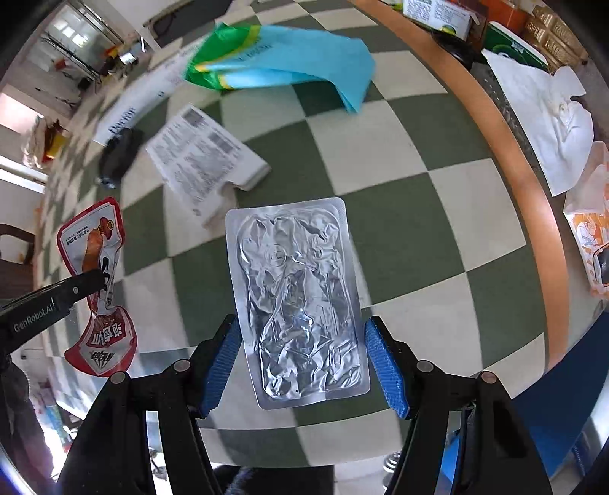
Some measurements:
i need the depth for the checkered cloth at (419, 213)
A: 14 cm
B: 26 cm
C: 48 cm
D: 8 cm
A
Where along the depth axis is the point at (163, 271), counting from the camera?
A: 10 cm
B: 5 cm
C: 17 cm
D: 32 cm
C
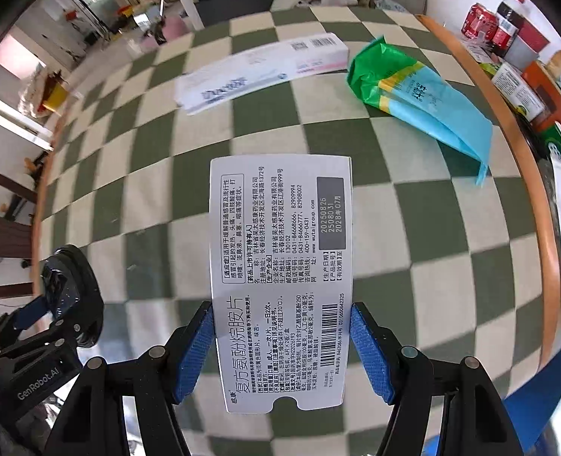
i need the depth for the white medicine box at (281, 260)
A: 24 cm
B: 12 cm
B
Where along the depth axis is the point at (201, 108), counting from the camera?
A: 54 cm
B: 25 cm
B
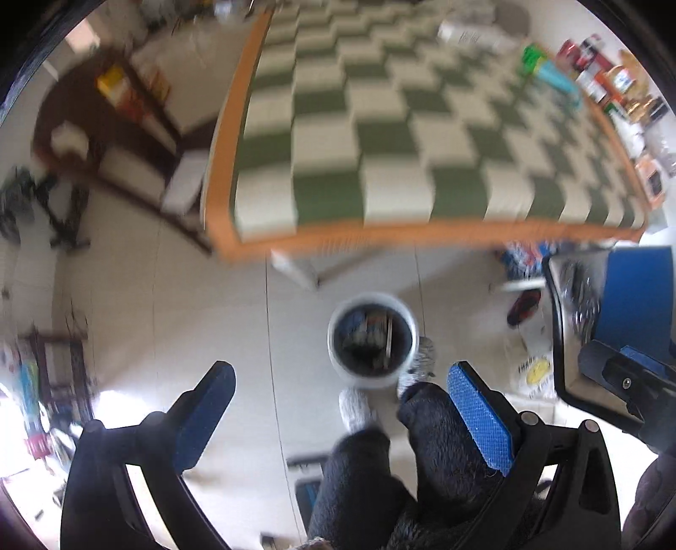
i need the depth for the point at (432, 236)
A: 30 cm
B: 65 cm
A
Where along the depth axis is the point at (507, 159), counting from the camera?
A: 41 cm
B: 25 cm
B
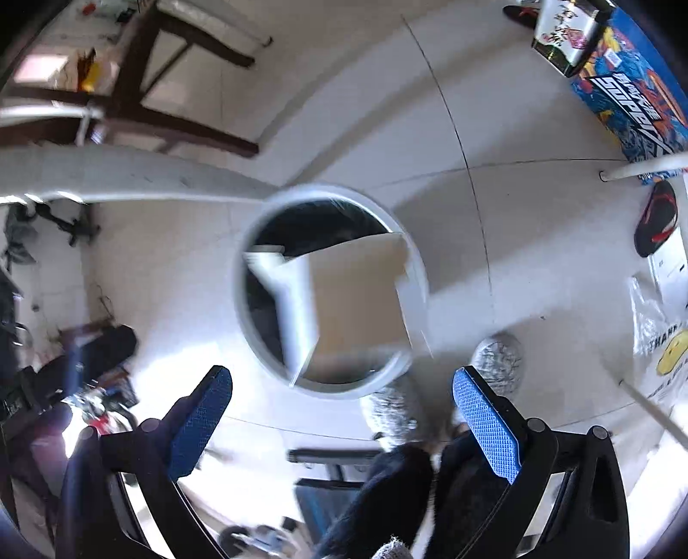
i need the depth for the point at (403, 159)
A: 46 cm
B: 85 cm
A
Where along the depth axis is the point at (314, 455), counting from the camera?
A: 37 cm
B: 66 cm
B
